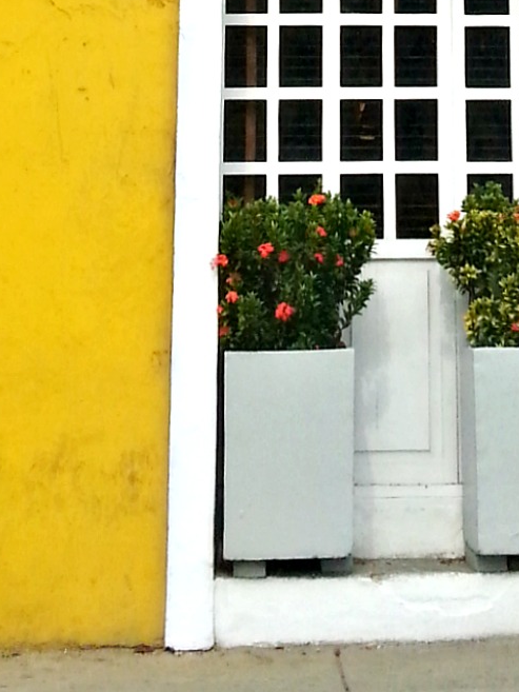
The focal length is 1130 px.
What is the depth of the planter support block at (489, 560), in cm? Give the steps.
Endpoints: (465, 557), (508, 567)
True span: about 18.0 cm
Span in pixels = sqrt((508 - 465)^2 + (567 - 557)^2) = 44 px
Distance = focal length * true span / span in pixels = 1130 * 18.0 / 44 = 462.3 cm
